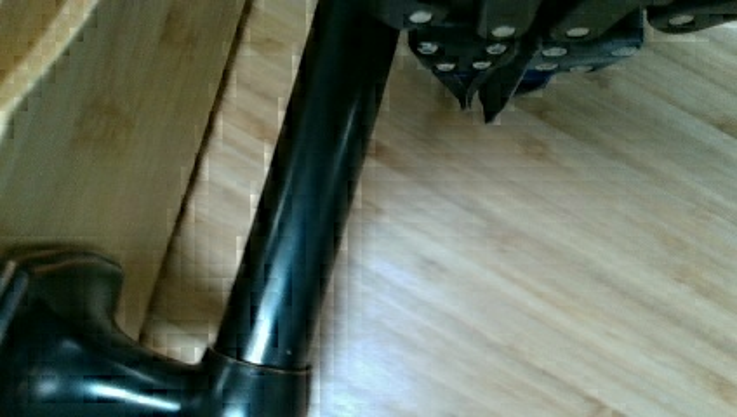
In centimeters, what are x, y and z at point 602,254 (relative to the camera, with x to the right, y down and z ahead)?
(8.2, 1.9, 19.6)

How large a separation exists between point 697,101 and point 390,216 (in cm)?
12.3

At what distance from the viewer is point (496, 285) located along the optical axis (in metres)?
0.195

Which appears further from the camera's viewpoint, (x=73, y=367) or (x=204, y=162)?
(x=204, y=162)

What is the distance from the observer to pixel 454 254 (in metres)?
0.196

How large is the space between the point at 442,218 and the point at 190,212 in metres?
0.093

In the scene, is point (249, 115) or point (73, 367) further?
point (249, 115)

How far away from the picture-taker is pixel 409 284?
0.195 m

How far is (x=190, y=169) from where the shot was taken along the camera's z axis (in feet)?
0.646

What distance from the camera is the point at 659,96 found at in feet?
0.660

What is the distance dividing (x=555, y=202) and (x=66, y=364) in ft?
0.525

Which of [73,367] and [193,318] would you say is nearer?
[73,367]

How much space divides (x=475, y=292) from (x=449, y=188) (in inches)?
1.54

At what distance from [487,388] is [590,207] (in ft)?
0.247

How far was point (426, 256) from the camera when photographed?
19.6cm

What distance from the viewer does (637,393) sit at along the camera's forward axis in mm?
191

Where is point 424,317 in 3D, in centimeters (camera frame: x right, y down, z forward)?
(1.7, 4.1, 19.4)

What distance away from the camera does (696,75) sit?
0.662 feet

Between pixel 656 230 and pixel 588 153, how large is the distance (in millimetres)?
37

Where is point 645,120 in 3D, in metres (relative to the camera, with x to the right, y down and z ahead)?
(0.100, -0.031, 0.200)

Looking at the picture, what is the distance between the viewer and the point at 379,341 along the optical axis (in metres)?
0.193
